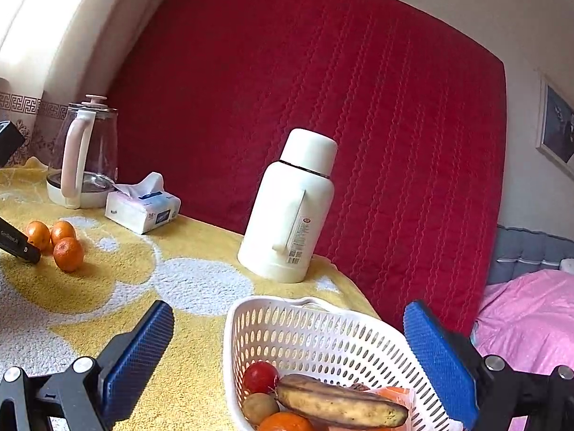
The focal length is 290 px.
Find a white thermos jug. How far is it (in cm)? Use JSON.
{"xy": [295, 193], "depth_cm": 42.3}
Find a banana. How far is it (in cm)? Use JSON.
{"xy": [337, 406], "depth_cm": 14.8}
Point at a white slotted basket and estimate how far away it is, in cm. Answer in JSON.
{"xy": [308, 336], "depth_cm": 25.9}
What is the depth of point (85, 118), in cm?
39.6
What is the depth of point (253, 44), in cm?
102.3
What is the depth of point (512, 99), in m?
1.312
